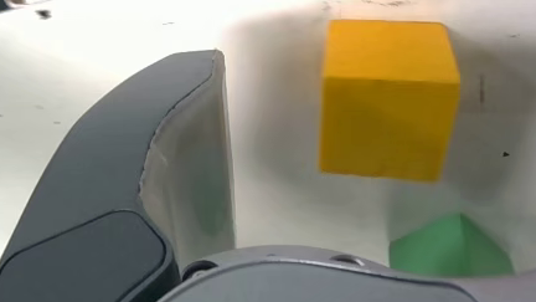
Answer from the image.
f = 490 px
Query: Where the green cube near (452, 249) currently is, that's where the yellow cube near (388, 100) should go; what's the move in the camera's left/right, up/down and forward/back directions? A rough figure will do.
Result: Right: 0.05 m / down: 0.06 m / forward: 0.07 m.
Query: Considering only width, is the yellow cube near (388, 100) narrow enough to pass between fingers opened to 0.022 m? Yes or no?
Result: No.
